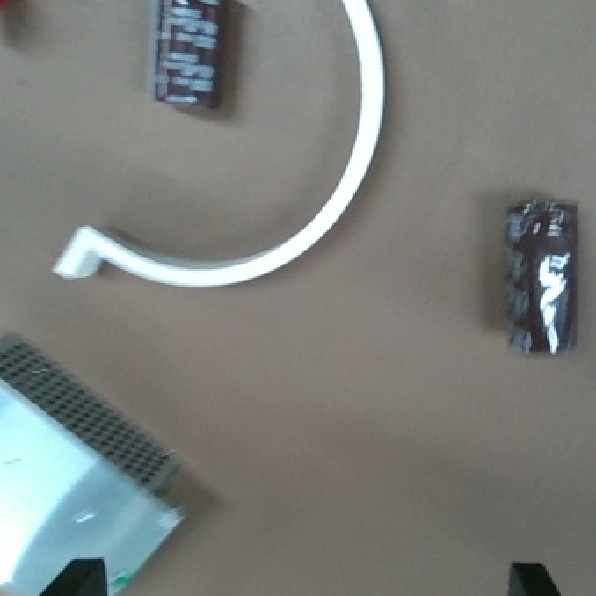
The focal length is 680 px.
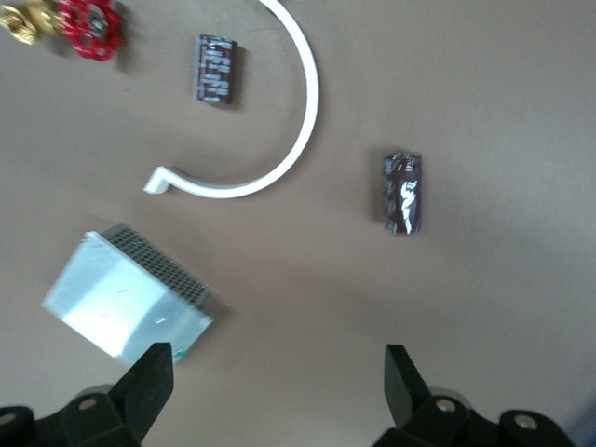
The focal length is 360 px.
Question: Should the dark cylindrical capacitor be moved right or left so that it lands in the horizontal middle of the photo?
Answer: Left.

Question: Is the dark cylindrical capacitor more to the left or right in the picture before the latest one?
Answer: Right.

